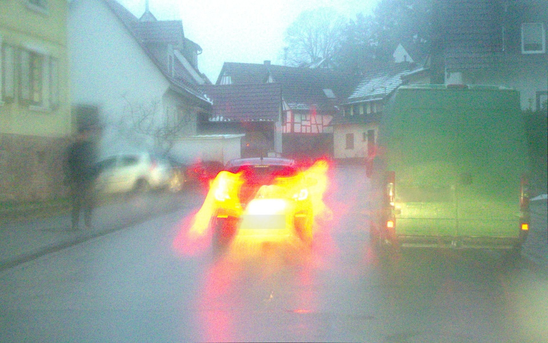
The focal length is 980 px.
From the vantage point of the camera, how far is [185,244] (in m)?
16.8

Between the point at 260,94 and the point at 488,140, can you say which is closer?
the point at 488,140

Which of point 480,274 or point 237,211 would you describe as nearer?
point 480,274

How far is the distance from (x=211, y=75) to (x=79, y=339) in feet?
184

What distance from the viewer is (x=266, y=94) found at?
198 feet

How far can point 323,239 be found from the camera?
14.7m

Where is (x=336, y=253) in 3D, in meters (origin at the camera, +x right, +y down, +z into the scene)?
(0.97, 1.28, 14.71)

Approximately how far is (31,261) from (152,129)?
109 feet

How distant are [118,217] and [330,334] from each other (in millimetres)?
14283

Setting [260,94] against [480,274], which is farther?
[260,94]

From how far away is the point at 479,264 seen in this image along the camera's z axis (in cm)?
1277

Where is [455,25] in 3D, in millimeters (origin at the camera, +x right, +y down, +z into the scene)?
(6948, -5363, 37026)

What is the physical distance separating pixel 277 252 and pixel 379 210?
2.27 meters

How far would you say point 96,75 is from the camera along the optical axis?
154ft

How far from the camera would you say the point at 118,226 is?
1973 centimetres

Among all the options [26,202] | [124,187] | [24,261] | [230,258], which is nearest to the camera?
[24,261]

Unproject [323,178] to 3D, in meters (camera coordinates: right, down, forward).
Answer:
(0.77, 0.16, 14.73)

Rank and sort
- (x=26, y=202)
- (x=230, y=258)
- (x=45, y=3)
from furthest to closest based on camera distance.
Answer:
1. (x=45, y=3)
2. (x=26, y=202)
3. (x=230, y=258)

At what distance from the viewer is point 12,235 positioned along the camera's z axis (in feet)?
56.7

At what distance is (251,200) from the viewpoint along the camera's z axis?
14.8 meters

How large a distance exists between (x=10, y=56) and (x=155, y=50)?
70.3ft

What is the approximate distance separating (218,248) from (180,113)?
117 feet

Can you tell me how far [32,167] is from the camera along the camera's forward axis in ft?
79.8
